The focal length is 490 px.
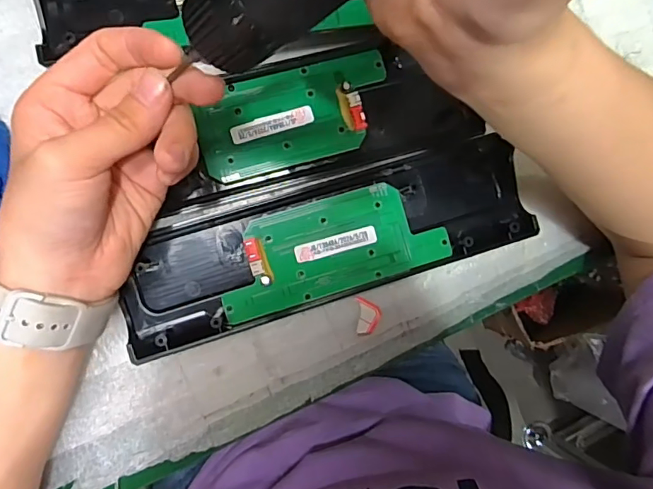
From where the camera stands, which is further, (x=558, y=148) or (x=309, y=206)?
(x=309, y=206)

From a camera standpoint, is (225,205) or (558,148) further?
(225,205)

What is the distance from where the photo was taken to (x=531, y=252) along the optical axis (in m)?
0.32

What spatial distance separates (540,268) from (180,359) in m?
0.23

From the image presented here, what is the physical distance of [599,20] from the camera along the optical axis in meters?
0.32

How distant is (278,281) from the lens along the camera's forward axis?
28.4 centimetres

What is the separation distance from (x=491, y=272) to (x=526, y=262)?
2.6cm

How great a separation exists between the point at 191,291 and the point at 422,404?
0.766ft

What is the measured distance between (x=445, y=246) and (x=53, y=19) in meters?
0.26

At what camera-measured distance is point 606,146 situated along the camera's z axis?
19.4 cm

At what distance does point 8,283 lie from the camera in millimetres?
204

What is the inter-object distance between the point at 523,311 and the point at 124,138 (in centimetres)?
90.4

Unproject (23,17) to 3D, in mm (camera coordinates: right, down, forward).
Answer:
(-171, -128, 275)

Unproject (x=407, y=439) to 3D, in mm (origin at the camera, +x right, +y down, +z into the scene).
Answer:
(57, 137, 343)

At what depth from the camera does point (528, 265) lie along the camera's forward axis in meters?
0.32

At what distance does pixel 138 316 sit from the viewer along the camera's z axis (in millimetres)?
274

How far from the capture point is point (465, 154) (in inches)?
12.02

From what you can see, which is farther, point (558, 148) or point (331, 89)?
point (331, 89)

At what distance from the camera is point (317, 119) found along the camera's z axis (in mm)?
289

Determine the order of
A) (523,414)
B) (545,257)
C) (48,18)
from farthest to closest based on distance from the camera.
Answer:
1. (523,414)
2. (545,257)
3. (48,18)

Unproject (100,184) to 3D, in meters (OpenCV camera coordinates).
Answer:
(-0.094, -0.025, 0.203)

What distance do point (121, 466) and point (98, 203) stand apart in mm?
166

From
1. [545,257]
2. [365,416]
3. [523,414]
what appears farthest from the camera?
[523,414]
